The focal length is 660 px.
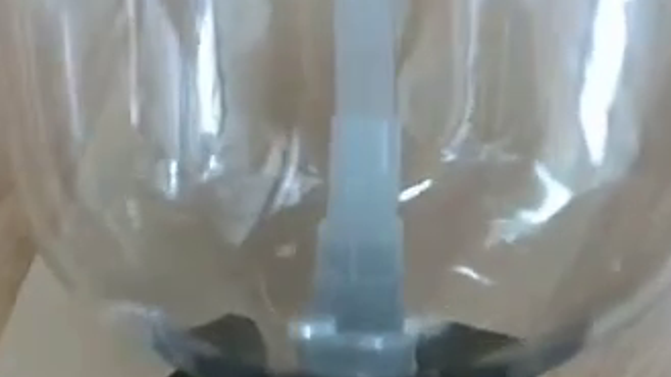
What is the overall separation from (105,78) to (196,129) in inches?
0.67

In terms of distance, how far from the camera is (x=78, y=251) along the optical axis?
11.0cm

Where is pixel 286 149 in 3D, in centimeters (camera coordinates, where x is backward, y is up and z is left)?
(-11.2, 0.6, 0.8)

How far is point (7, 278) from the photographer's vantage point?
108 mm

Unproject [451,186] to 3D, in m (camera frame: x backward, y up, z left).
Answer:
(-0.122, 0.000, -0.021)

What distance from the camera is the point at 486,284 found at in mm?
125

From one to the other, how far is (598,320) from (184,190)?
8.1cm

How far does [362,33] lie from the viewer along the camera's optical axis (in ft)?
0.359

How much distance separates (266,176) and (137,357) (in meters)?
0.040

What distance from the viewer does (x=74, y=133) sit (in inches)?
4.26

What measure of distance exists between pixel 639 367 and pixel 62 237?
0.364 feet

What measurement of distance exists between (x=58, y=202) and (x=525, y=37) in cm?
8.4

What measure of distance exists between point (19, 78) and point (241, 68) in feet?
0.117

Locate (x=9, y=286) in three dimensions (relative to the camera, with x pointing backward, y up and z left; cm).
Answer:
(-10.8, -1.7, 5.6)

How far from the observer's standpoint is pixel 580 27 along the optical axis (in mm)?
120

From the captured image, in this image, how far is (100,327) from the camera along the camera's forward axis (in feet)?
0.367

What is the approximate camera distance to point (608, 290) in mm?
128

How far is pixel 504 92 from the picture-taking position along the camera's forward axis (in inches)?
4.73
